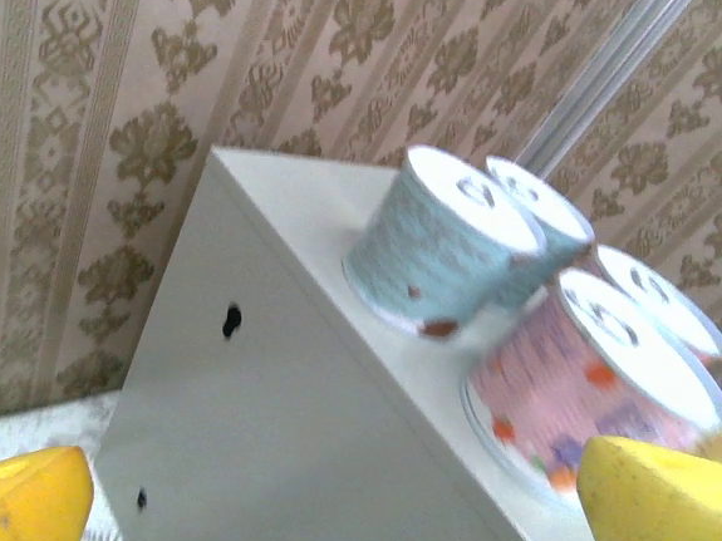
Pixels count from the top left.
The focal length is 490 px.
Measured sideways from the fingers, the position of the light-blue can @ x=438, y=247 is 45 millimeters right.
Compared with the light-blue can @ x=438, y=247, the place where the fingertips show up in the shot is lower.
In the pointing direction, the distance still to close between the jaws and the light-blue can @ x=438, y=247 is 119 millimeters.
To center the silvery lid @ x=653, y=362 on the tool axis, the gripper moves 120 millimeters right and 32 millimeters down.
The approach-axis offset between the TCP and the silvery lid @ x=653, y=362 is 81 millimeters.
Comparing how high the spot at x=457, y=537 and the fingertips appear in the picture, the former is lower.
